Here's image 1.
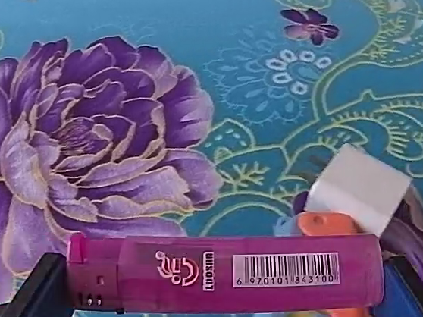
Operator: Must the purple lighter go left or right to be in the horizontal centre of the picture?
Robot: Left.
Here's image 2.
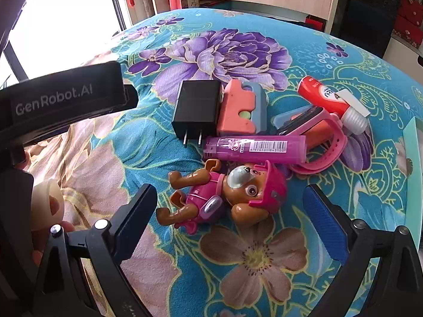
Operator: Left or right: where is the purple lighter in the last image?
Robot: Right.
